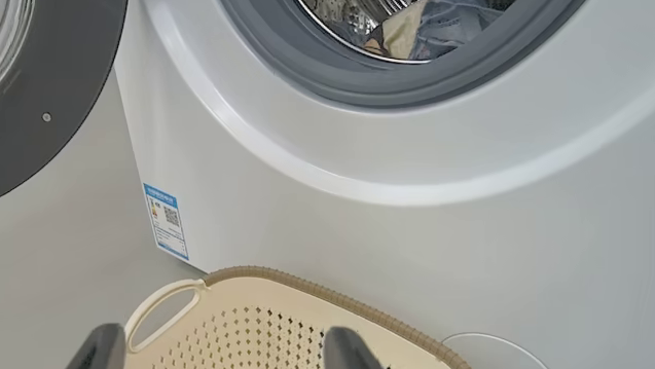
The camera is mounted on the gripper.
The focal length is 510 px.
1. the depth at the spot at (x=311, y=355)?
52.2 centimeters
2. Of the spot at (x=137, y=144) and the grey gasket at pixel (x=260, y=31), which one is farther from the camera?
the spot at (x=137, y=144)
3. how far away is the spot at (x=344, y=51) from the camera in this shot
51.3 centimeters
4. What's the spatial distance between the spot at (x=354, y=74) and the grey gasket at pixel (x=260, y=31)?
10.1 centimeters
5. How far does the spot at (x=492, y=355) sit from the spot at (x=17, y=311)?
61.0 centimeters
